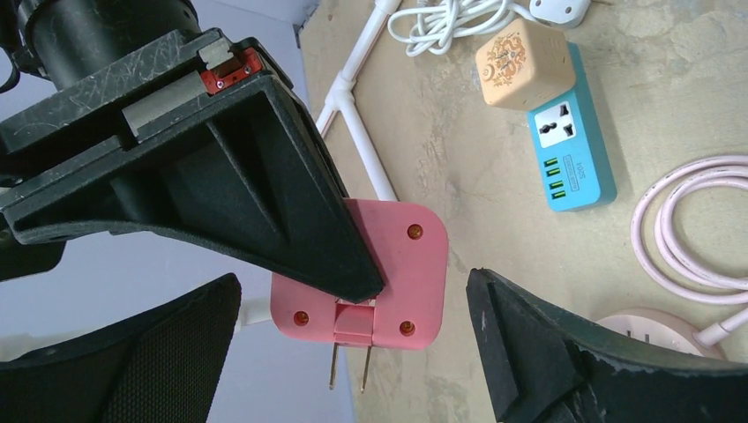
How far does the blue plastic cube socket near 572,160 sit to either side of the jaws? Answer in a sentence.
The TCP must translate sideways to align with the blue plastic cube socket near 572,160, by 17.9 centimetres right.
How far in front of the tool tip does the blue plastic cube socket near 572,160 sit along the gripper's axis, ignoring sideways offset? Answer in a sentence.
For the fingertips to be even with the blue plastic cube socket near 572,160, the arm must advance 17.6 centimetres.
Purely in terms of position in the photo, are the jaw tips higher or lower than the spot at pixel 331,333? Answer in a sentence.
In the photo, the jaw tips appear higher than the spot at pixel 331,333.
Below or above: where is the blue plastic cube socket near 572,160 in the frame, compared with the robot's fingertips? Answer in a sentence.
In the frame, the blue plastic cube socket near 572,160 is above the robot's fingertips.
